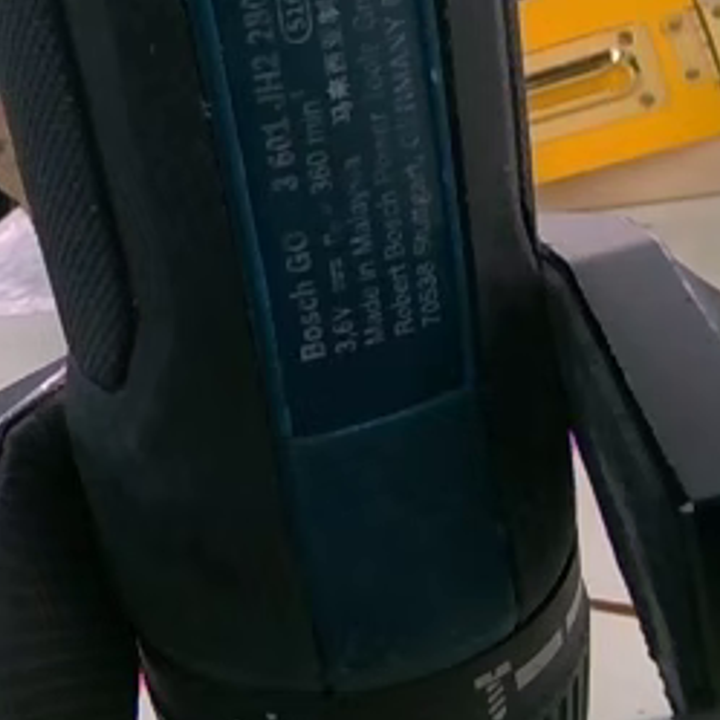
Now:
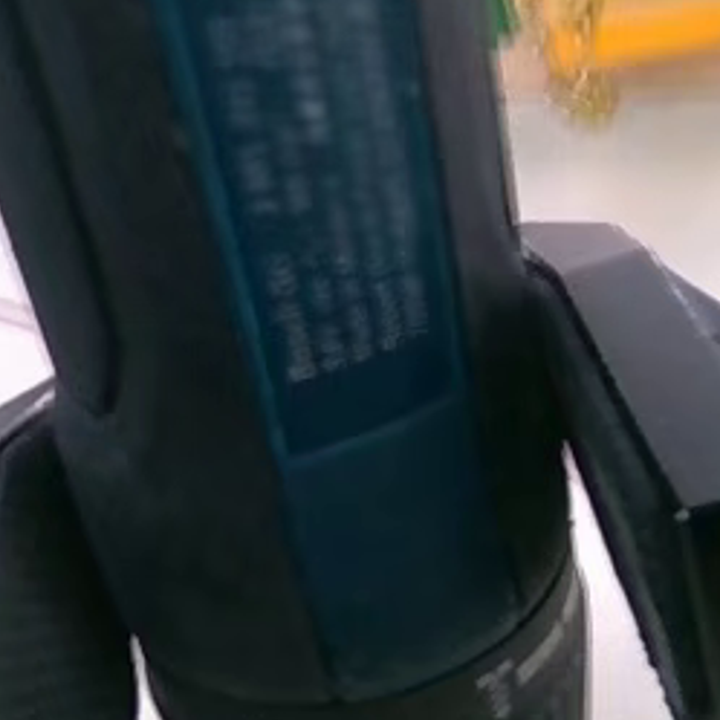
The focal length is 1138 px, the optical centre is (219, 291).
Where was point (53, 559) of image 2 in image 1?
on the gripper
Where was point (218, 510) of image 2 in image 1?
on the gripper
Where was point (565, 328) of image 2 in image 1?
on the gripper
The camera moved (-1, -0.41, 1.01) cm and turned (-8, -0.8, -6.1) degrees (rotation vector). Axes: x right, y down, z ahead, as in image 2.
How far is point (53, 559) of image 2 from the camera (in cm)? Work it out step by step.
Same point in image 1: it moves with the camera, so can't triangulate
Depth by eye ≈ 7.6 cm
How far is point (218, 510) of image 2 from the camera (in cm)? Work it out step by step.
Same point in image 1: it moves with the camera, so can't triangulate
Depth by eye ≈ 6.9 cm
